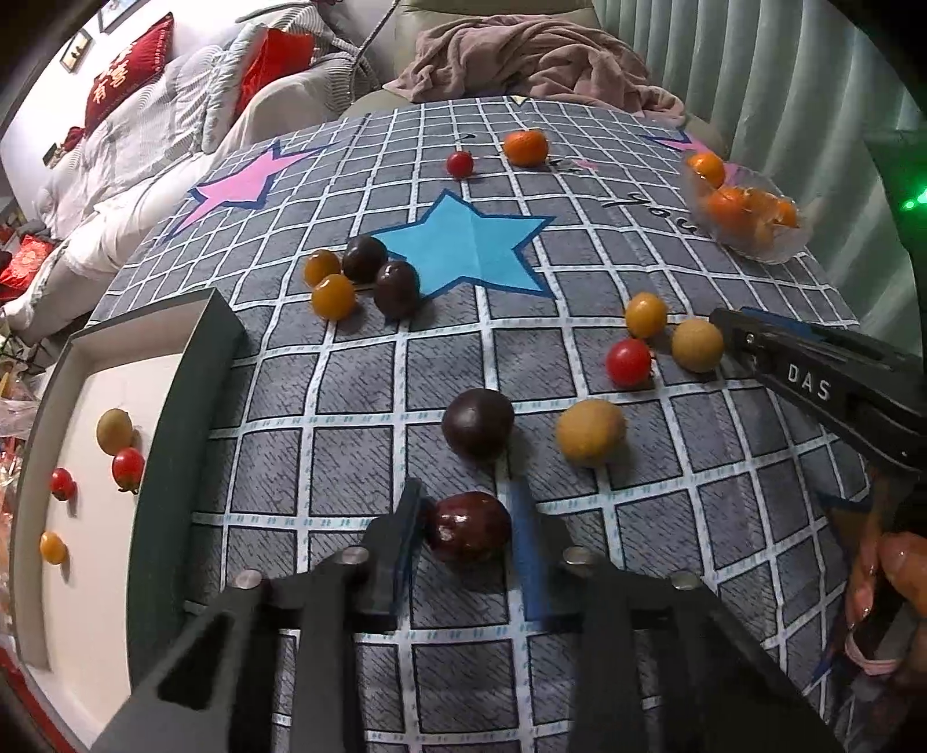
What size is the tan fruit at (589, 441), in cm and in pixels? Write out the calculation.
True size ≈ 2.5 cm
Endpoints: (588, 467), (593, 397)
Apparent size = sqrt((593 - 588)^2 + (467 - 397)^2) = 70 px
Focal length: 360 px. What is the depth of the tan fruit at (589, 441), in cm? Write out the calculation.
Depth = focal length * true size / apparent size = 360 * 2.5 / 70 = 12.9 cm
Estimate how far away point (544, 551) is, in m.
0.081
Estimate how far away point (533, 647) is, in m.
0.099
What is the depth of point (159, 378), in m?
0.160
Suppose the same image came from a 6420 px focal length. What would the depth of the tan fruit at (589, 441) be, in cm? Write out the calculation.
Depth = focal length * true size / apparent size = 6420 * 2.5 / 70 = 229.3 cm
